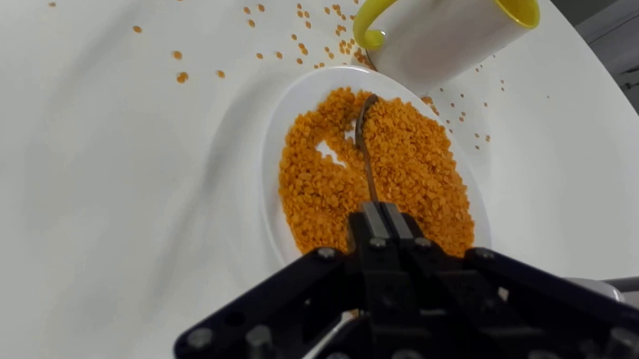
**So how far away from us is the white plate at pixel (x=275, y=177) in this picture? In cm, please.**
19.4 cm

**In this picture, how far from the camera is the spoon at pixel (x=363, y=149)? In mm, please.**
237 mm

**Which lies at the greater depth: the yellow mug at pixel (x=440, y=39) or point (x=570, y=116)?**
point (x=570, y=116)

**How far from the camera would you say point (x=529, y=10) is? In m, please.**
0.265 m

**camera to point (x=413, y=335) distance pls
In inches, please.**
3.1 in

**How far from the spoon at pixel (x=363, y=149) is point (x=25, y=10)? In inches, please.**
7.4 in

